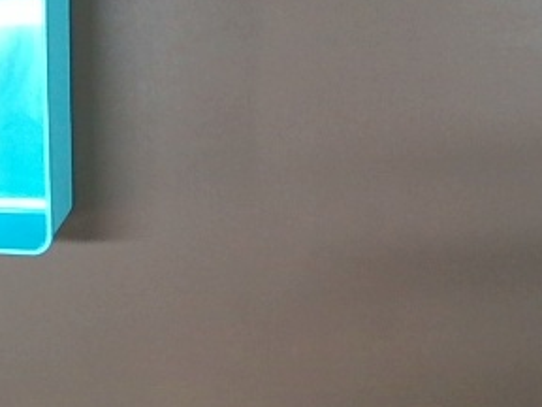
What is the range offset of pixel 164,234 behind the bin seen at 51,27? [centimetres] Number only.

9.5

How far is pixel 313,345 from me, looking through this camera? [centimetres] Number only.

66.8

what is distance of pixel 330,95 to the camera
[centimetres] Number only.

62.8

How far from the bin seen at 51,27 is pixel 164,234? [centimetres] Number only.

20.0

